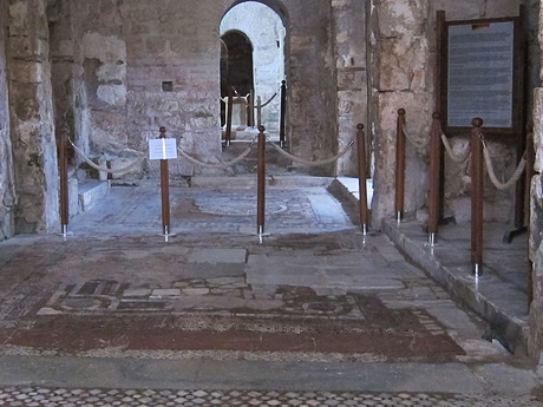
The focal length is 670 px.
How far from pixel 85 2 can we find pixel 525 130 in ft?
24.0

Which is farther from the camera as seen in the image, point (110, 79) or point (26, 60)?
point (110, 79)

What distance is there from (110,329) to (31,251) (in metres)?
2.30

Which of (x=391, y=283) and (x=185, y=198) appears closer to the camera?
(x=391, y=283)

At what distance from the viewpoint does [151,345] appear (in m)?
3.61

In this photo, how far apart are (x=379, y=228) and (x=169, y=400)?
13.3ft

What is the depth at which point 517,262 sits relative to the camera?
186 inches

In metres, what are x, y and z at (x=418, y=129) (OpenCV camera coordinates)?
(1.34, -0.69, 6.33)

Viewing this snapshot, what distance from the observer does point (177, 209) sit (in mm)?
8059

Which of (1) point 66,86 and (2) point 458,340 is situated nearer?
(2) point 458,340

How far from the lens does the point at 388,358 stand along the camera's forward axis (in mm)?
3522

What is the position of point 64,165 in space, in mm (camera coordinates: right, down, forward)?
(-2054, -371, 6446)

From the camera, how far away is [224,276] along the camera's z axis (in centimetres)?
498

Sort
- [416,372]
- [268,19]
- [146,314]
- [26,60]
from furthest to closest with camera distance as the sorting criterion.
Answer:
1. [268,19]
2. [26,60]
3. [146,314]
4. [416,372]

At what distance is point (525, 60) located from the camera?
18.2 ft

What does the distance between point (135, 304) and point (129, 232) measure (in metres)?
2.41

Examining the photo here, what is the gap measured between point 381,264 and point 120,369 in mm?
2696

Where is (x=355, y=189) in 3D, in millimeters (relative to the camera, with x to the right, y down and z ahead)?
(1056, -188, 8680)

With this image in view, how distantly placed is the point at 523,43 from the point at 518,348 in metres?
2.85

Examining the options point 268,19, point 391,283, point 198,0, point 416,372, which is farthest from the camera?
point 268,19

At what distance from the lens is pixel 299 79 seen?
10600mm

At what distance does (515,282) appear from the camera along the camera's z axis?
428cm

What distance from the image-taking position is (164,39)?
10479mm
